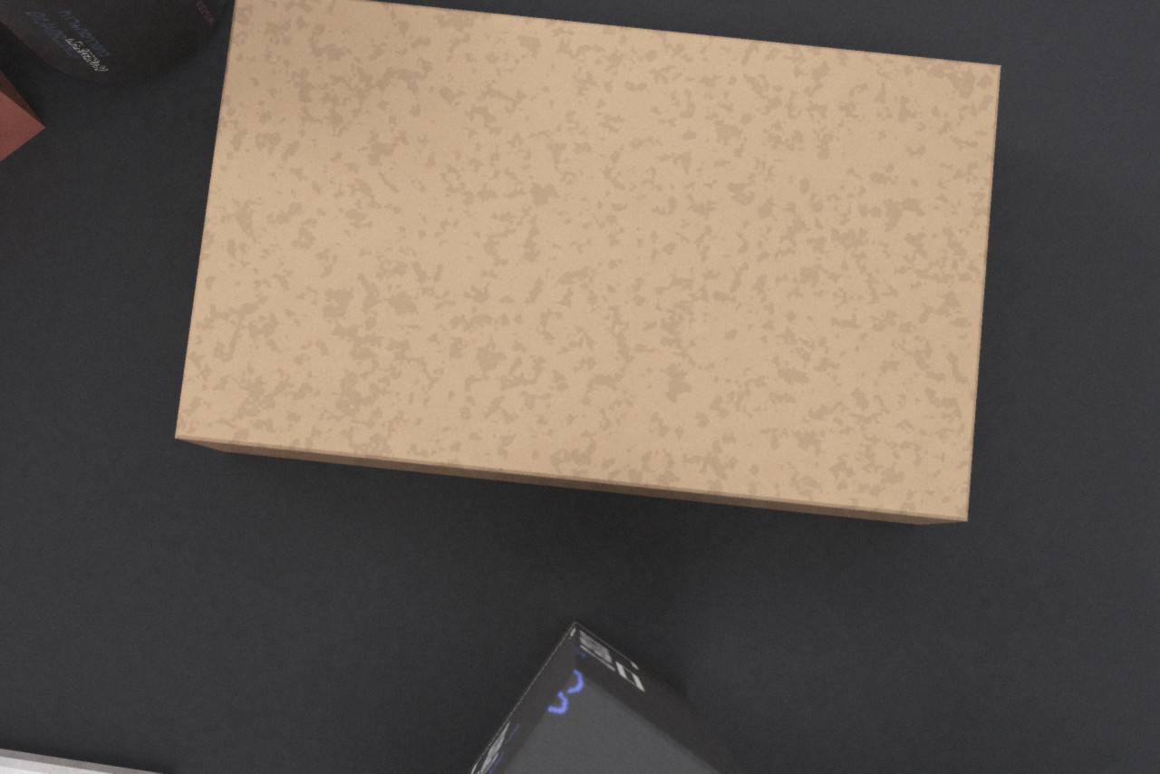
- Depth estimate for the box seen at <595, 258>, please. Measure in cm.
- Around 34.3 cm.
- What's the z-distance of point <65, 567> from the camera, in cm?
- Around 38.2 cm.
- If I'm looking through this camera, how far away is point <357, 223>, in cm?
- Around 34.3 cm.
